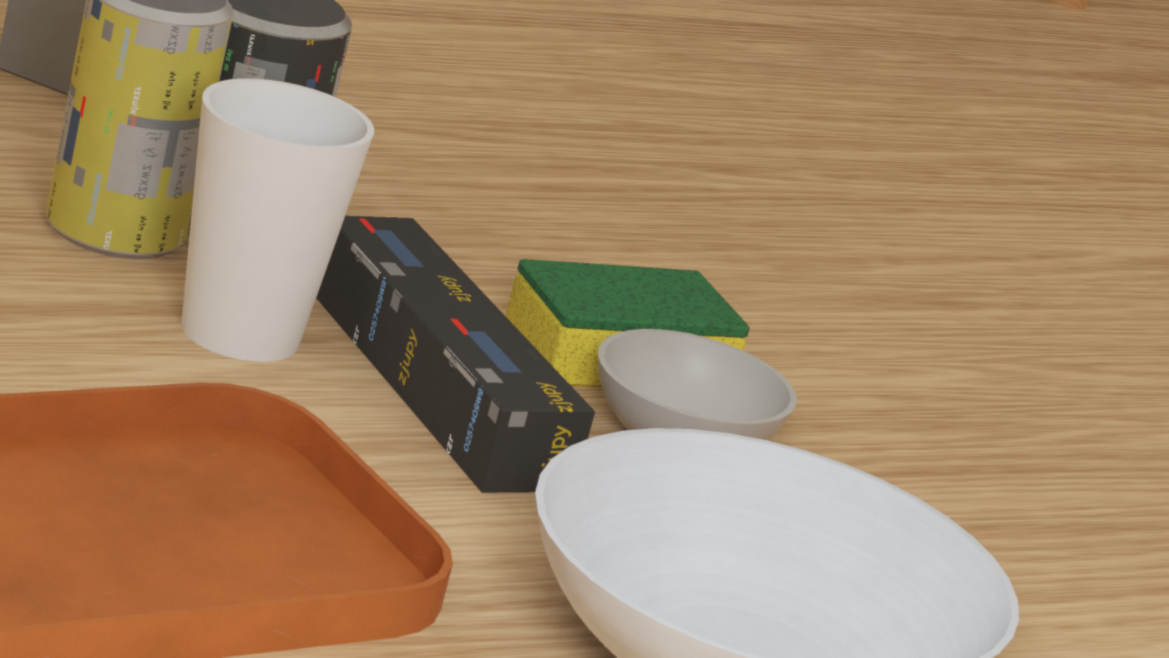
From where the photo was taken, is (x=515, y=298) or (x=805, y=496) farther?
(x=515, y=298)

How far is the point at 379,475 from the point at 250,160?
0.15 meters

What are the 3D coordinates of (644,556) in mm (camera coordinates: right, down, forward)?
(24, 92, 1319)

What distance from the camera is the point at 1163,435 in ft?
5.28

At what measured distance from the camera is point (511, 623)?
1270 mm

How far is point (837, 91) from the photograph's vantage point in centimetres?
198.5

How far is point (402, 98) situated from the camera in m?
1.79

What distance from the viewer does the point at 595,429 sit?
145.3 cm

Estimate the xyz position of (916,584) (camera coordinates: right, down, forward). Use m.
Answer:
(0.135, 0.103, 1.320)

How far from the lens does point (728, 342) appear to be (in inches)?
59.42

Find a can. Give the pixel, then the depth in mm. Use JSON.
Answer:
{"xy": [135, 124], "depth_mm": 1467}

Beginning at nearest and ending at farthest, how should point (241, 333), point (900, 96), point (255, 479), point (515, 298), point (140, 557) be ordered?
point (140, 557) < point (255, 479) < point (241, 333) < point (515, 298) < point (900, 96)

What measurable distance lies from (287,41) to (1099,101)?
754mm

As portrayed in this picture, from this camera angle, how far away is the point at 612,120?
1837mm

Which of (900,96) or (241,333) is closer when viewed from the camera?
(241,333)

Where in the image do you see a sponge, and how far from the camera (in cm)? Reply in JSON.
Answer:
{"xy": [610, 306], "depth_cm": 149.2}

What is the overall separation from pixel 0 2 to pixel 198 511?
570 millimetres

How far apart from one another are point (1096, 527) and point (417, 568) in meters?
0.36

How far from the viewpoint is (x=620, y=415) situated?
1436mm
